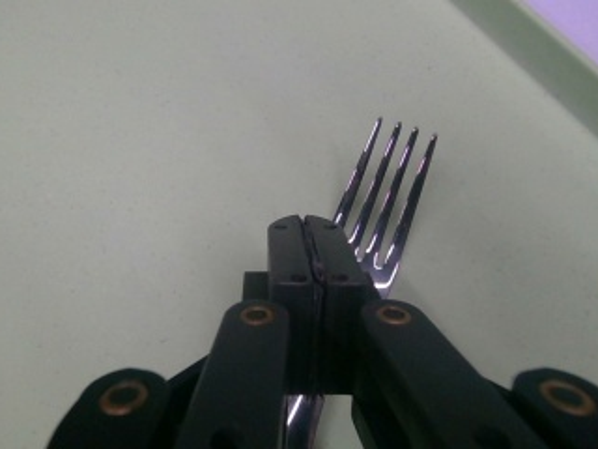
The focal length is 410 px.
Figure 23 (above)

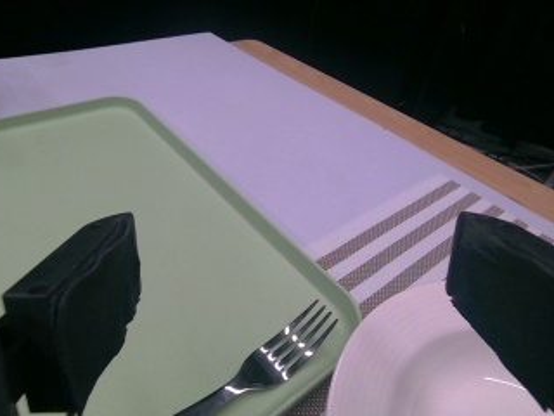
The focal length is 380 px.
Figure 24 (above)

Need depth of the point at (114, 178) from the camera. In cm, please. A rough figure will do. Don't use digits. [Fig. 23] fifteen centimetres
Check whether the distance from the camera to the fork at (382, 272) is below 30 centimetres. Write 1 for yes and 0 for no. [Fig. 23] 1
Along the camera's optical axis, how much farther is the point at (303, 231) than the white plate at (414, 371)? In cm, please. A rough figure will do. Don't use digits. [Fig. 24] eleven centimetres
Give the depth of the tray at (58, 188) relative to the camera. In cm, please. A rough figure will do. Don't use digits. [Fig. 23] fifteen centimetres
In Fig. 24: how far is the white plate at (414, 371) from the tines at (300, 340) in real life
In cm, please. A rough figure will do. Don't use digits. six centimetres
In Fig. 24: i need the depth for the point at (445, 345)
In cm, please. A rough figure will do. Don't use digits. twenty-two centimetres
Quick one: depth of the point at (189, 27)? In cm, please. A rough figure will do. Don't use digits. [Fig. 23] sixteen centimetres
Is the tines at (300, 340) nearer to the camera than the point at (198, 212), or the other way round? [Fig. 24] the tines at (300, 340)
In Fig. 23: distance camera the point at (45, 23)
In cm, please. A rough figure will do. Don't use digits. seventeen centimetres
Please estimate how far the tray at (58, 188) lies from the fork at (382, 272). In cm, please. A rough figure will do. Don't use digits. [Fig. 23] twelve centimetres
